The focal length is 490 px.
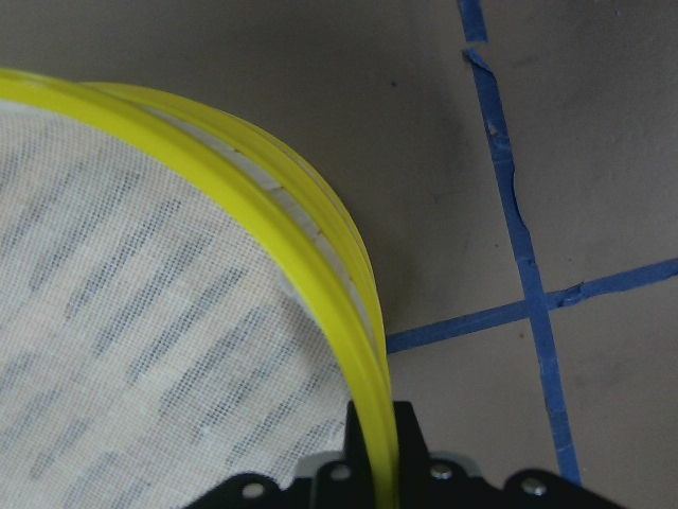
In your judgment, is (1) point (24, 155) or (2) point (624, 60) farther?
(2) point (624, 60)

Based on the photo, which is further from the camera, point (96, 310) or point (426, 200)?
point (426, 200)

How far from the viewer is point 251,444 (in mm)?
159

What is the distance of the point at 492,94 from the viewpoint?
237mm

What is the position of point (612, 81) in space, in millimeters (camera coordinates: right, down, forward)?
(130, -83, 236)

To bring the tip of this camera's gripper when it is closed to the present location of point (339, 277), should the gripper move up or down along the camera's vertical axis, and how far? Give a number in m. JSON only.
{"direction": "up", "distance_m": 0.052}

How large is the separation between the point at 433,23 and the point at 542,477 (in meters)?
0.20

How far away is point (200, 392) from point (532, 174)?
184 mm

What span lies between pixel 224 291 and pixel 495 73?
16.9 cm

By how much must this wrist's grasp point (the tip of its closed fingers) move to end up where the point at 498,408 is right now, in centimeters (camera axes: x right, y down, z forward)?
(7.3, 2.6, 10.7)

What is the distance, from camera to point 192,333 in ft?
0.51

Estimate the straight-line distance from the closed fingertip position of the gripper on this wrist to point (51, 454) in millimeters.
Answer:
109

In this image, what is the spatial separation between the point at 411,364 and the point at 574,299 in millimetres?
91

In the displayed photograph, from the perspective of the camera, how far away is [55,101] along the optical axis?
0.11m

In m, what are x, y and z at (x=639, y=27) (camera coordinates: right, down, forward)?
(0.141, -0.107, 0.231)

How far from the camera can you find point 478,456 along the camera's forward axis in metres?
0.27

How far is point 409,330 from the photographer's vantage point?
0.849 ft

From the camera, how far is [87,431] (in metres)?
0.16

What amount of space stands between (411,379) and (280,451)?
120 mm

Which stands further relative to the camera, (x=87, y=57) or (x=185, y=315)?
(x=87, y=57)

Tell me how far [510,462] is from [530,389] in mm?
44

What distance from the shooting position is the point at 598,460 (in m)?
0.27

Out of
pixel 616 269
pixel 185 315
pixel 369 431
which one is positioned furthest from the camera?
pixel 616 269

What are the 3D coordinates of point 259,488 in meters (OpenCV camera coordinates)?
(-0.018, 0.050, 0.105)

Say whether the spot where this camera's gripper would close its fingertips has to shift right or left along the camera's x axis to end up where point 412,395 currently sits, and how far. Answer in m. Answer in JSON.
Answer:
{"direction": "right", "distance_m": 0.027}

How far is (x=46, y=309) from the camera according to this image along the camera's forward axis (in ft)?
0.51

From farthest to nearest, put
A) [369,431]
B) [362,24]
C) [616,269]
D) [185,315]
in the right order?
[616,269] > [362,24] > [185,315] > [369,431]
